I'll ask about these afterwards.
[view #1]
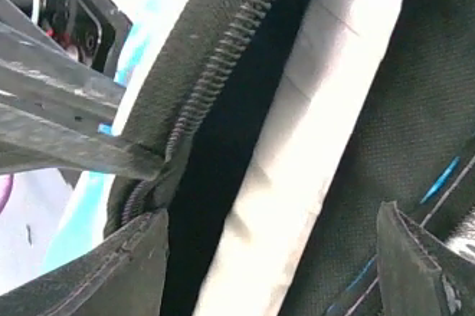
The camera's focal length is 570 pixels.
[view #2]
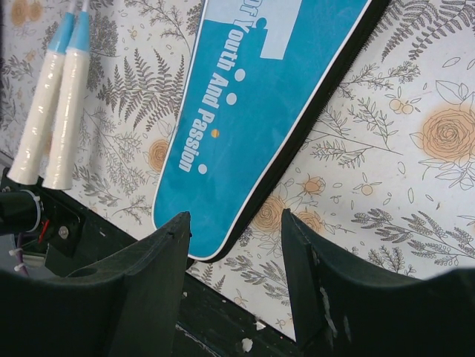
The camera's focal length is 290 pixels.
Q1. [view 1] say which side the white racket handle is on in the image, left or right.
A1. right

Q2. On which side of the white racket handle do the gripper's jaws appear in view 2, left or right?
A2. right

